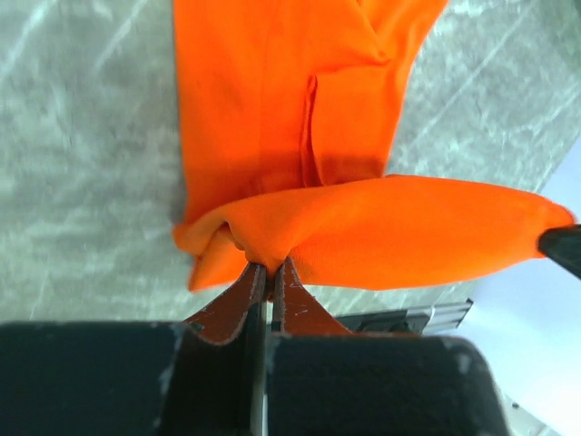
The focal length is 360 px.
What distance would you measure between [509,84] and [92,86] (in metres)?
0.435

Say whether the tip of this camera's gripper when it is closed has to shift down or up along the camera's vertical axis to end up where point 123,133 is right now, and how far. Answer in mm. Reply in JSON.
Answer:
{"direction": "up", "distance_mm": 69}

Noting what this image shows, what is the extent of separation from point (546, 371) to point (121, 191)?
0.789 metres

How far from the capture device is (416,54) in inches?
11.60

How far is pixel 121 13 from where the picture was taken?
177 mm

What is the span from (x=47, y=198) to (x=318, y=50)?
0.193 meters

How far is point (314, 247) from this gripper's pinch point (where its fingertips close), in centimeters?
2.0

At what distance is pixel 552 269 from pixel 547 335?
0.124 metres

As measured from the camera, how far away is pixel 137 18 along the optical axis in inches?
7.17

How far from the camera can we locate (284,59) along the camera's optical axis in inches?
9.22

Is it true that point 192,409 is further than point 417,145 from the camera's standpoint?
No

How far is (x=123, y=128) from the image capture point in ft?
0.672

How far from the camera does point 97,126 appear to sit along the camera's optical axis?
19.7 centimetres

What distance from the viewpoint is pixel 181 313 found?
11.96 inches

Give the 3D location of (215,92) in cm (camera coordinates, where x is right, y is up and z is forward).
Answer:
(-4.5, 7.9, 21.9)

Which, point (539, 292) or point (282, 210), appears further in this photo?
point (539, 292)

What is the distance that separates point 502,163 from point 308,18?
1.338 feet

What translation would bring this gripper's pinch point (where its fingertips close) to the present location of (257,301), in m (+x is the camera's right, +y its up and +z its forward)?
(-0.003, -0.004, -0.055)

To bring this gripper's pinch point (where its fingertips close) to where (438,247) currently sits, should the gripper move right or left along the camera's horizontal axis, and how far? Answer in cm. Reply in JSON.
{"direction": "right", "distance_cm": 8.5}

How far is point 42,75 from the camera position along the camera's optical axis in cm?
17.2

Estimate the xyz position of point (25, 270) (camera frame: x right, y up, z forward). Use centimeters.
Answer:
(-16.0, -3.0, 21.4)

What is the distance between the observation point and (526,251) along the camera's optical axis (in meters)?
0.209

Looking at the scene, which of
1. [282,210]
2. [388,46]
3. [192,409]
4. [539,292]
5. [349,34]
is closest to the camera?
[192,409]

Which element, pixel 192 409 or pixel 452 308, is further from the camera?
pixel 452 308

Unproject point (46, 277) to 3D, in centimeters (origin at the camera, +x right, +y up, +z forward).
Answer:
(-15.4, -3.6, 22.3)

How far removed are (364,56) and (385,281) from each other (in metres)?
0.174

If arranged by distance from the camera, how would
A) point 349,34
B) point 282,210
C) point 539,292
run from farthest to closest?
1. point 539,292
2. point 349,34
3. point 282,210
